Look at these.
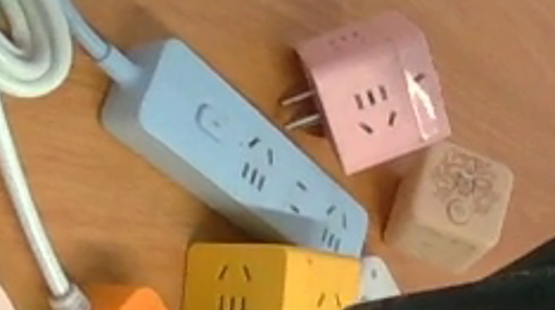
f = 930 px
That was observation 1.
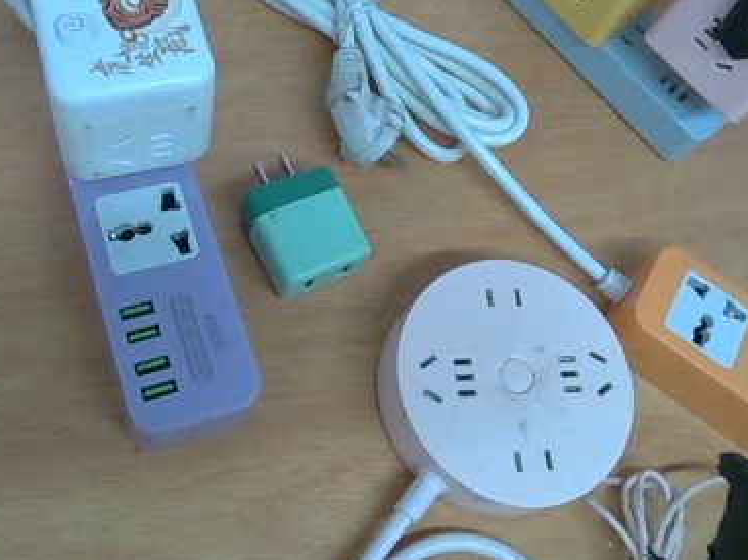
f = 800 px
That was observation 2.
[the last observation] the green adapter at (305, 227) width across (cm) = 4
